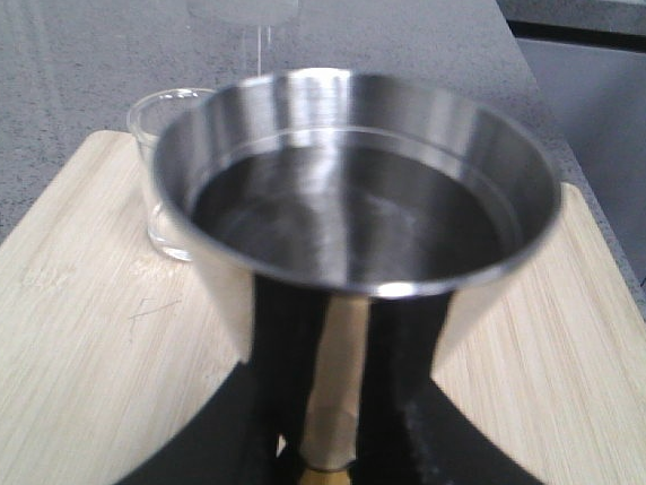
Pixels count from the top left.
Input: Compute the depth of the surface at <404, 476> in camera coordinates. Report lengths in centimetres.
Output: approximately 6.8 cm
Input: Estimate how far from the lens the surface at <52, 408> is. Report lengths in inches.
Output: approximately 7.6 in
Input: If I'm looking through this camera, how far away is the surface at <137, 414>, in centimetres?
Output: approximately 19.4 cm
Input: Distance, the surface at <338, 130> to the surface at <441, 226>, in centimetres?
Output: approximately 2.7 cm
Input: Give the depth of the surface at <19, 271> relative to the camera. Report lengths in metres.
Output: approximately 0.236 m
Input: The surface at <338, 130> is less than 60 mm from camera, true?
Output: no
